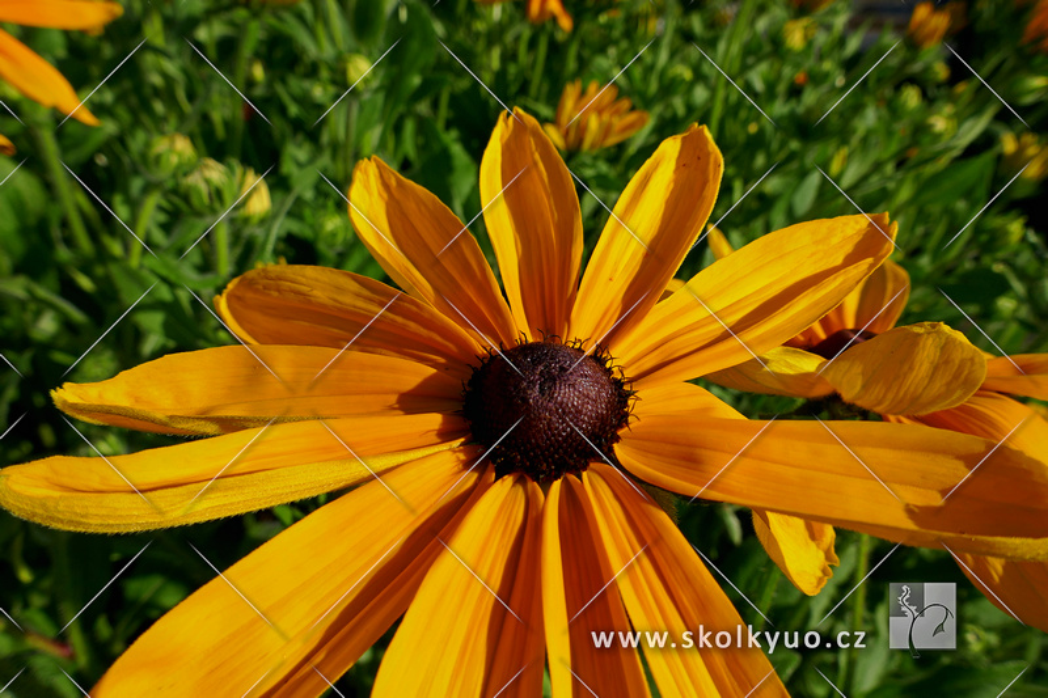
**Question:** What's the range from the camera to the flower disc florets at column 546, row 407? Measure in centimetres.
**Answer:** 9.4 centimetres

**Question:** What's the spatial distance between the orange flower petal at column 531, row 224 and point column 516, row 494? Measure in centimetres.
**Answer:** 3.2 centimetres

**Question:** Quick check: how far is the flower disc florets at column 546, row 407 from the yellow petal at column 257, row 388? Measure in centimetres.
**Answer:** 3.1 centimetres

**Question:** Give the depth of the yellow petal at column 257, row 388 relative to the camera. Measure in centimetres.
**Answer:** 9.0 centimetres

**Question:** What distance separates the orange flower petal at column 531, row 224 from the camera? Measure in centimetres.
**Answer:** 10.4 centimetres

